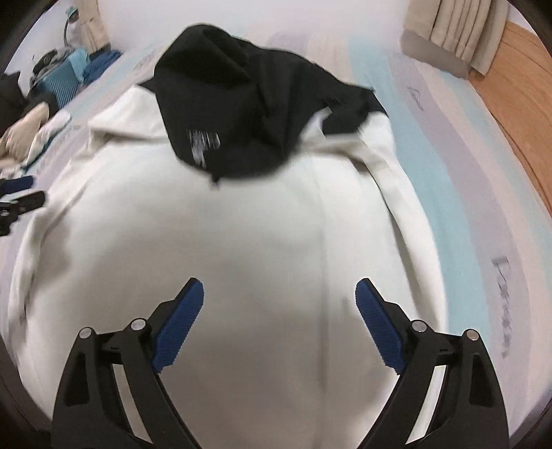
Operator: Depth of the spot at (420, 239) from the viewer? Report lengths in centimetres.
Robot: 16.7cm.
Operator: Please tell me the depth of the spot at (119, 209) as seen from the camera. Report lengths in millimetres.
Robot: That's 185mm.
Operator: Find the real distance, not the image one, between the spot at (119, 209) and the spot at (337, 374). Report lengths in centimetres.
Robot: 26.3cm or so.
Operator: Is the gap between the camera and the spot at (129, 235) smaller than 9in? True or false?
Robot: True.
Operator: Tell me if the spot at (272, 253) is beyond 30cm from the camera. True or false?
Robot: False.
